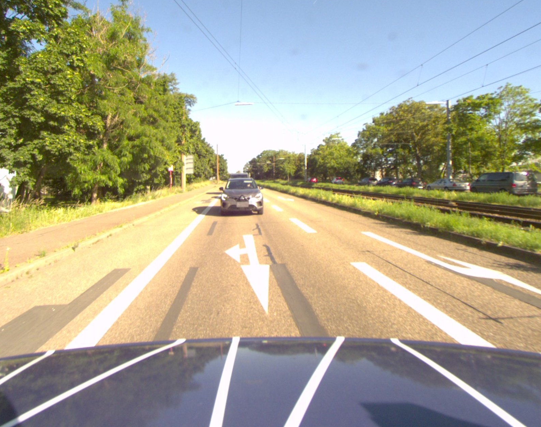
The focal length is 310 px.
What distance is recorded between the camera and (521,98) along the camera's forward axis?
37100mm

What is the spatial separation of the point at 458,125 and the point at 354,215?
30521 mm

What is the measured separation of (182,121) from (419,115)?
102 ft

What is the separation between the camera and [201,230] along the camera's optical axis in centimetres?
1017

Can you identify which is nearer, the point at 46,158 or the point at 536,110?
the point at 46,158

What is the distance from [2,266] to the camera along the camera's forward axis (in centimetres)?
554

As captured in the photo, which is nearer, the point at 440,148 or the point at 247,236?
the point at 247,236

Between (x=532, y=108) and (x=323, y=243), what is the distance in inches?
1659

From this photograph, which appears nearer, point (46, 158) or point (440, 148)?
point (46, 158)

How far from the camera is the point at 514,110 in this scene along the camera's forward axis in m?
40.1

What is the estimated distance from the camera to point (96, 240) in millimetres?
7916

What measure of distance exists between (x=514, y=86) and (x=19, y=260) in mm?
48245

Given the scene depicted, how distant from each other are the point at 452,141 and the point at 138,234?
42413 mm

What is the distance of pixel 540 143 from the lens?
33461mm

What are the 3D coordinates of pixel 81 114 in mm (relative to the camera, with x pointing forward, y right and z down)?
(12186, -8239, -4269)

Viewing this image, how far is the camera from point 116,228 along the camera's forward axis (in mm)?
10134

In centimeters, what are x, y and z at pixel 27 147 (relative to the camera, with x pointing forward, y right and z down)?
(1021, -894, -239)

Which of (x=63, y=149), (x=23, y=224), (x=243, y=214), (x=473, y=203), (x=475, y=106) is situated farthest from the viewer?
(x=475, y=106)

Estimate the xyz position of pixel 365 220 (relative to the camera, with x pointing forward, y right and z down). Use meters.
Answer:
(12.05, 3.43, 0.20)

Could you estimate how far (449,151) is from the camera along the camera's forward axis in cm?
4114

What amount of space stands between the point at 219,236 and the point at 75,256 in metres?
3.74

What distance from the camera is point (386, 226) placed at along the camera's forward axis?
1070cm

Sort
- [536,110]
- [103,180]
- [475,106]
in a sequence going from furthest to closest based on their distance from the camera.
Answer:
1. [475,106]
2. [536,110]
3. [103,180]
